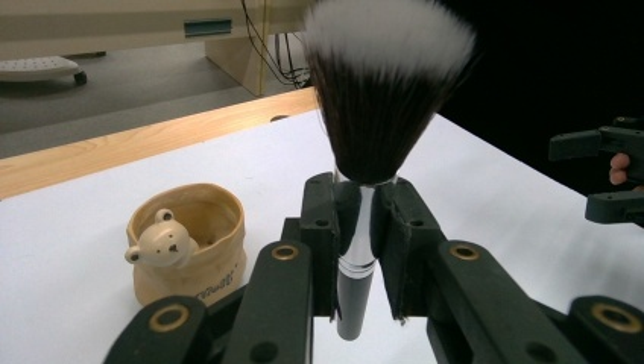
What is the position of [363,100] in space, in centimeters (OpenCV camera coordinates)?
(0.9, -1.7, 6.9)

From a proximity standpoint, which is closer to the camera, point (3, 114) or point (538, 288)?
point (538, 288)

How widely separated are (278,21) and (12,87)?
1230mm

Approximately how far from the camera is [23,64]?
1.397m

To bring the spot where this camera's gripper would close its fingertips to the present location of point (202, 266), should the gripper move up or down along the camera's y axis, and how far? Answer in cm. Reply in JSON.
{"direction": "down", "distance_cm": 4.9}

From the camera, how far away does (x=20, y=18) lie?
101.6 cm

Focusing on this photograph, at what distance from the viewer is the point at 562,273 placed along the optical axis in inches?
13.95

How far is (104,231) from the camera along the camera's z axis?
0.301 metres

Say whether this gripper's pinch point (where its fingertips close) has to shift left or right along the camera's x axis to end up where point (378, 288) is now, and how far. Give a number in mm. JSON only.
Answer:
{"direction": "right", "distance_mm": 43}

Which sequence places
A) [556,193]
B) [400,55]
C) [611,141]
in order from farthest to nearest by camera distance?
[556,193]
[611,141]
[400,55]

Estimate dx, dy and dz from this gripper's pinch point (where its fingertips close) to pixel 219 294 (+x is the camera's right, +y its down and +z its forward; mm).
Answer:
(-89, 79, 139)

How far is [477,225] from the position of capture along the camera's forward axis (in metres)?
0.393

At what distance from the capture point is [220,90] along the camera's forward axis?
1.759 m

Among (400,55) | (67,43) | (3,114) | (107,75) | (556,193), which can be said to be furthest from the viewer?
(107,75)

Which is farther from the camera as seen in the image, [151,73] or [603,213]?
[151,73]

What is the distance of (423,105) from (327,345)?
0.238 m

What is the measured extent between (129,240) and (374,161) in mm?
198

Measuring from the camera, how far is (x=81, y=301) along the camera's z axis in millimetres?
252

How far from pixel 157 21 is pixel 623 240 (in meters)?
1.499

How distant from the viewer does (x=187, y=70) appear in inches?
73.65

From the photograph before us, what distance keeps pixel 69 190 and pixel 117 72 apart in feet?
5.657

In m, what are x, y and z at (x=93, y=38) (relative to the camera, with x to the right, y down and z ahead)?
(-0.816, -0.512, 1.164)

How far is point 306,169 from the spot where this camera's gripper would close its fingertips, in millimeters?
308

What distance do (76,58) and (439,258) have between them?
2.249m

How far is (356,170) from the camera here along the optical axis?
8.0cm

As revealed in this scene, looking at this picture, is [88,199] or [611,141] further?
[88,199]

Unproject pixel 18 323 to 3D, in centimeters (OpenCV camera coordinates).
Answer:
(-21.6, 10.1, 23.3)
